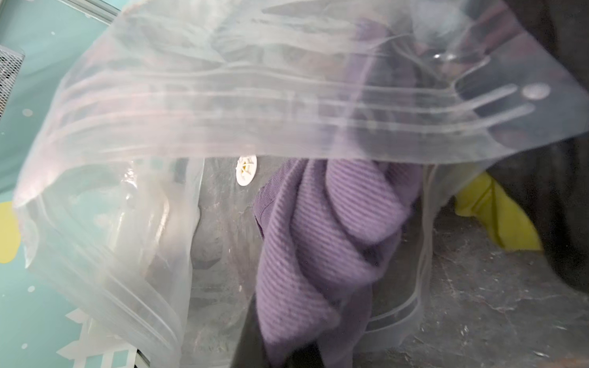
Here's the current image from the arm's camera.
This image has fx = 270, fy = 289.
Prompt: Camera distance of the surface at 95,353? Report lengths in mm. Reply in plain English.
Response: 566 millimetres or so.

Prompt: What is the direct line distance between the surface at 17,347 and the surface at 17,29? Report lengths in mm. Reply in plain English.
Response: ~595 millimetres

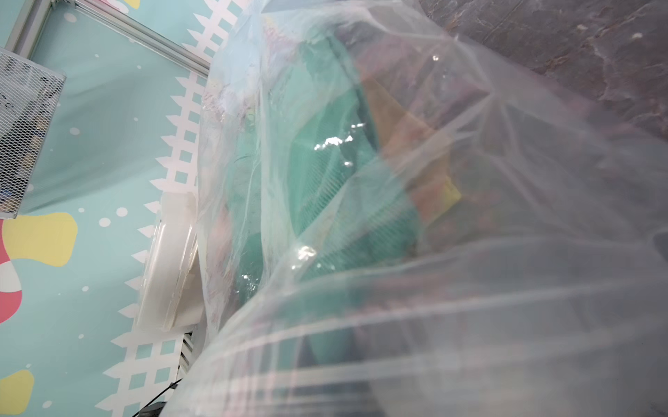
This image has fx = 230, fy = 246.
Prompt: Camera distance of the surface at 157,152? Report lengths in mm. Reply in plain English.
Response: 636 millimetres or so.

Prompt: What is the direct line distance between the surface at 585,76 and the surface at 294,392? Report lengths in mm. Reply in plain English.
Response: ~241 millimetres

